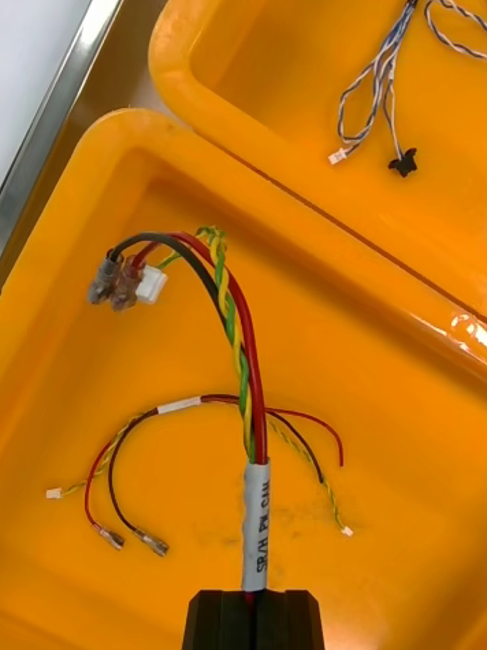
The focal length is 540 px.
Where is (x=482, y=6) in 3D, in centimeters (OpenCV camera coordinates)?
(11.6, -15.5, 26.2)

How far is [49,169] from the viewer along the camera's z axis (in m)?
0.271

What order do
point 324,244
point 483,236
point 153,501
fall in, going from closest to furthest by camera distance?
1. point 324,244
2. point 483,236
3. point 153,501

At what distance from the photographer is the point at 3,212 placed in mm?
261

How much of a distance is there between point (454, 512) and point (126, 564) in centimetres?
19.6

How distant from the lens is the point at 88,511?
11.96 inches

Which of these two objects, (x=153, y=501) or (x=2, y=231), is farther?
(x=153, y=501)

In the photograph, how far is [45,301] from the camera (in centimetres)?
22.2

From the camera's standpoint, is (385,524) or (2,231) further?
(385,524)

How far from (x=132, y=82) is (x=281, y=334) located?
147 millimetres

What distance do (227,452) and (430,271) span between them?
0.149m

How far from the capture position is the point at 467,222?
0.281m

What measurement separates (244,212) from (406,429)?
16.1 centimetres

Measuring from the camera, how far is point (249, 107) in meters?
0.271

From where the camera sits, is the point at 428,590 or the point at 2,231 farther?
the point at 428,590

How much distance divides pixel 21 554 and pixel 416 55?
1.133 feet

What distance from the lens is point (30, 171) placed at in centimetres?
25.6

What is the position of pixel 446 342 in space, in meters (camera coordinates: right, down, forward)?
(0.087, 0.008, 0.228)

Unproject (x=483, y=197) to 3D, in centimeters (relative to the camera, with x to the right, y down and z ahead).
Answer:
(12.5, -6.6, 27.8)

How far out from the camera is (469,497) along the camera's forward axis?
1.013ft

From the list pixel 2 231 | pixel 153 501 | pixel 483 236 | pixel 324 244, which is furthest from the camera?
pixel 153 501

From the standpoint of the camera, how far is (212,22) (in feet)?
0.683

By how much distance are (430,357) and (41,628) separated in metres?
0.280
